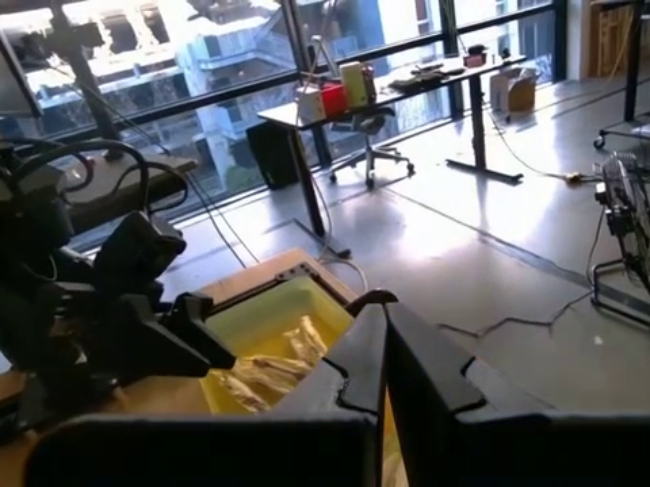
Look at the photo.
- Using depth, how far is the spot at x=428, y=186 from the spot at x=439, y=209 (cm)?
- 42.8 centimeters
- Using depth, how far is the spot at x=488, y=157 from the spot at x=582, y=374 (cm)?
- 231.9 centimeters
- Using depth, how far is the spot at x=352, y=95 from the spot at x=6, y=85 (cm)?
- 167.9 centimeters
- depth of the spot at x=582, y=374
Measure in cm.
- 143.8 centimeters
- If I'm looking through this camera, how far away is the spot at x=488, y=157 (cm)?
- 341.8 centimeters
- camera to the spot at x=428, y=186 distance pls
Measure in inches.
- 125.8 inches
